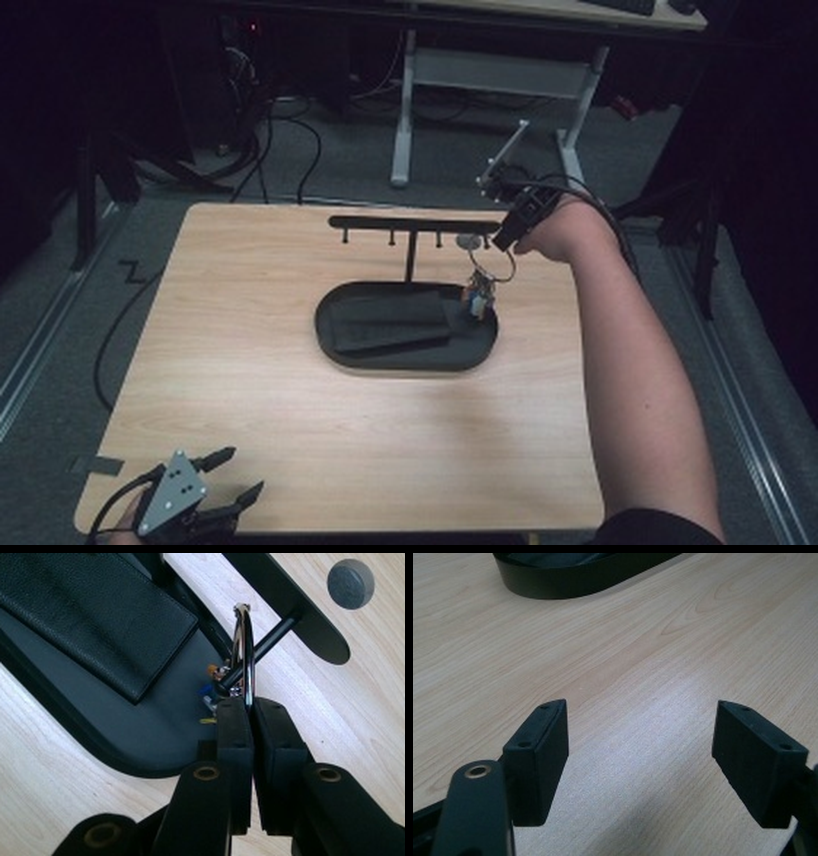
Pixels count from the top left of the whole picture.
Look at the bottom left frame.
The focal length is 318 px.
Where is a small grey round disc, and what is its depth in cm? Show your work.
Position in the image: (350, 582)
Edge pixels: (350, 559), (350, 608)
Span in pixels = 608 - 559 = 49 px
True span ~ 4.9 cm
Distance from the camera = focal length * true span / span in pixels = 318 * 4.9 / 49 = 31.8 cm
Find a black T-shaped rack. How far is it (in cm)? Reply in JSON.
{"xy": [286, 598], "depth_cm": 11.7}
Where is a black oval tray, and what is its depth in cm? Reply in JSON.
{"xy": [61, 719], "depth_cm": 28.5}
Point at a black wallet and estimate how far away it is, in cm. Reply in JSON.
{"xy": [75, 604], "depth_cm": 28.2}
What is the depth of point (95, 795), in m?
0.291
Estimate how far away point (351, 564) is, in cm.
31.3
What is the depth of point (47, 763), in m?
0.285
